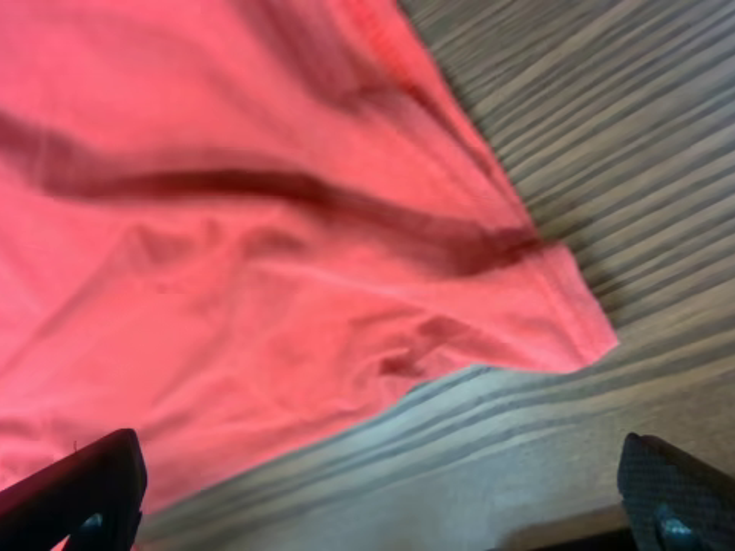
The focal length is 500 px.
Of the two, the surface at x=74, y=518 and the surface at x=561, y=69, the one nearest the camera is the surface at x=74, y=518.
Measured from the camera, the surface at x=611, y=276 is 186 mm away.
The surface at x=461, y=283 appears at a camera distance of 195 mm.
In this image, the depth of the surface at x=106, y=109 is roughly 203 mm.
